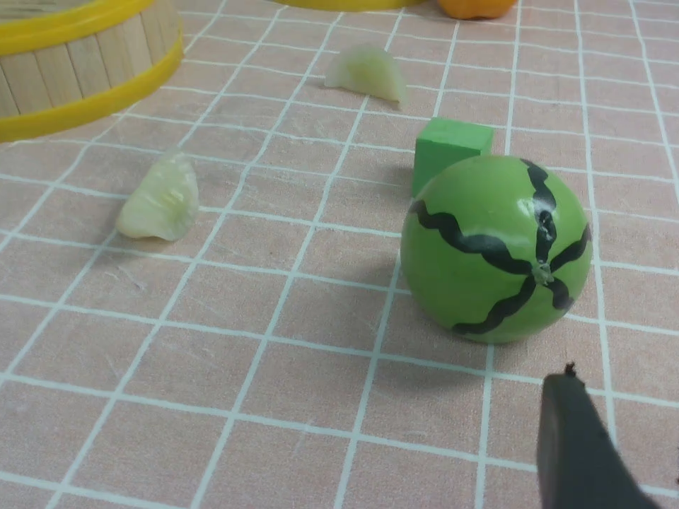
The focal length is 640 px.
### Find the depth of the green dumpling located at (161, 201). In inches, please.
Approximately 13in.

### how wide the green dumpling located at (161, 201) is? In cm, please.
Just about 3cm.

